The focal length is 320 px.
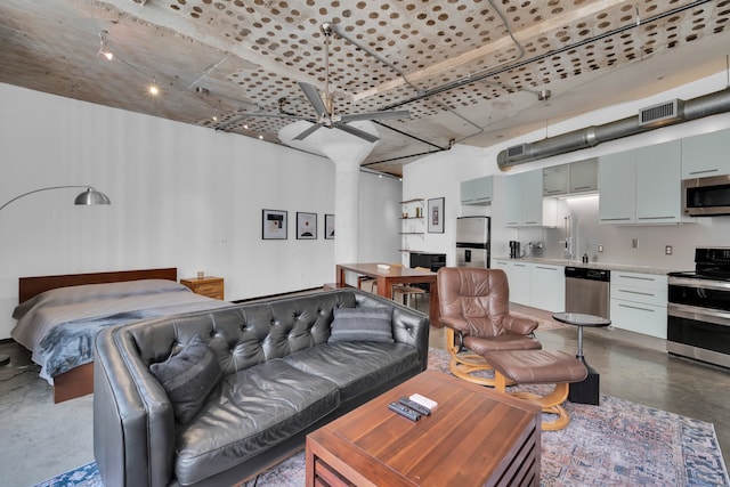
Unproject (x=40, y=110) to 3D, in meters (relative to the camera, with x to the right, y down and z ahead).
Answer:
(-4.16, -1.71, 4.15)

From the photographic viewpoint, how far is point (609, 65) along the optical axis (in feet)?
10.8

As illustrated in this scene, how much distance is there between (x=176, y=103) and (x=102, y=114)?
43.3 inches

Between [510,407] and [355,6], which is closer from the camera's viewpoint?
[510,407]

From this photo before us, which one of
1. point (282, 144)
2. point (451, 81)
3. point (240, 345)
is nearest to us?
point (240, 345)

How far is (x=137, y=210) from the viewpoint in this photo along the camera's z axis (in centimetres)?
493

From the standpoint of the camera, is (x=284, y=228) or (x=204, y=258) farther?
(x=284, y=228)

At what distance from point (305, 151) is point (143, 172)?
10.3 feet

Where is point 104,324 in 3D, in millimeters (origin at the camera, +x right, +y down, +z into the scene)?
(-2297, 714, 2855)

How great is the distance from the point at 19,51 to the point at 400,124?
4517mm

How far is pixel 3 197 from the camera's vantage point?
393 centimetres

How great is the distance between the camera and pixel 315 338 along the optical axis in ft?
8.94

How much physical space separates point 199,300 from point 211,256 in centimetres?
223

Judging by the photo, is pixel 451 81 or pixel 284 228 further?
pixel 284 228

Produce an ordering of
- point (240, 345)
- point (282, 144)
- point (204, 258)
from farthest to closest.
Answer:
point (282, 144), point (204, 258), point (240, 345)

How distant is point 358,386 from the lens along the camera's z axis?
6.97ft

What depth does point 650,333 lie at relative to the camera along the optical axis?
3.75m

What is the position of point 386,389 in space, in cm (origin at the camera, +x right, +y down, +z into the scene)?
(16, 109, 243)

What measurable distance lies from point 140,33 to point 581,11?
373cm

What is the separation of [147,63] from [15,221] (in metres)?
2.64

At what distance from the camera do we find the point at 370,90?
4066 mm

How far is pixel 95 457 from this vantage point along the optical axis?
5.93 ft

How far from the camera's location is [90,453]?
6.63ft
